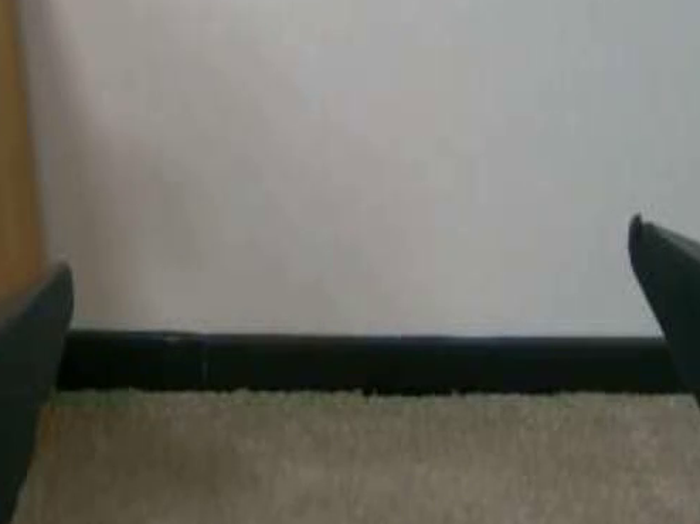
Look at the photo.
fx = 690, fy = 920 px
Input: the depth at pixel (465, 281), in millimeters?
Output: About 696 millimeters from the camera.
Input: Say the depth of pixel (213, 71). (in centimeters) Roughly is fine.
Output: Estimated at 61 centimeters.
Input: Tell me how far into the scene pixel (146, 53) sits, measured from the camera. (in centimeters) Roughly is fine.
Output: 60 centimeters or so.
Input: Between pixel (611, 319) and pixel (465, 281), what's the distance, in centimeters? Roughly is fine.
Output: It comes to 16 centimeters.
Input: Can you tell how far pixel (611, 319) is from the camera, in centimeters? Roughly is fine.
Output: 72 centimeters from the camera.
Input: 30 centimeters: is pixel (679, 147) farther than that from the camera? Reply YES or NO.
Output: YES
